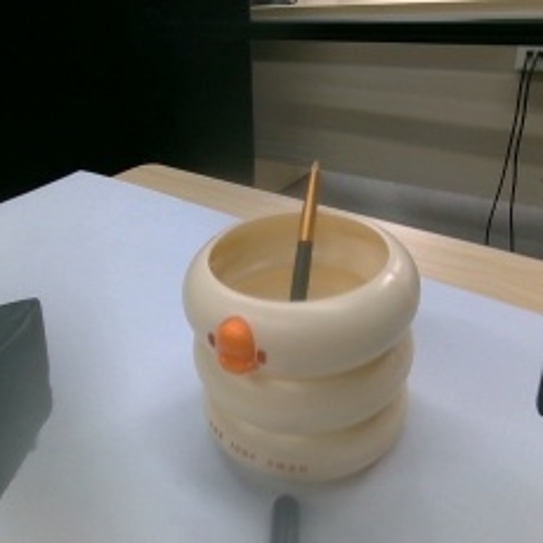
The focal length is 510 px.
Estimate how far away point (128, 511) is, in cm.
23.5
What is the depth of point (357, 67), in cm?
143.6
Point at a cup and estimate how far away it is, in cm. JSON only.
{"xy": [303, 348], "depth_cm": 18.8}
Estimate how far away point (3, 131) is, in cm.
83.5
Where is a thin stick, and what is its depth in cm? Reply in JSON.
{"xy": [308, 232], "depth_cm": 23.7}
